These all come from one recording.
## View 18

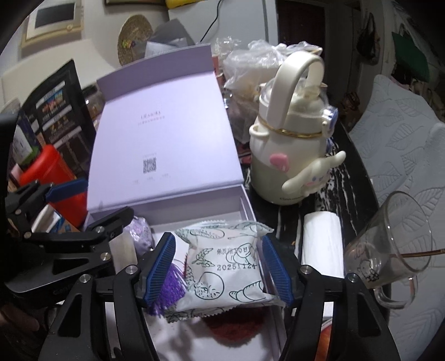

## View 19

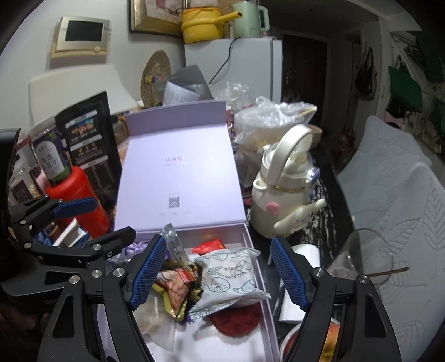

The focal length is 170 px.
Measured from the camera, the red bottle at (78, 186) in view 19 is 232 mm away.
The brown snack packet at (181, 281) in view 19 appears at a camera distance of 180 mm.
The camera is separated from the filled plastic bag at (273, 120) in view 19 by 302 mm.
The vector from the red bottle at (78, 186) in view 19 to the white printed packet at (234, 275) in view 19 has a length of 293 mm.
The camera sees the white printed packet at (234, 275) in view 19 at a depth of 162 mm.
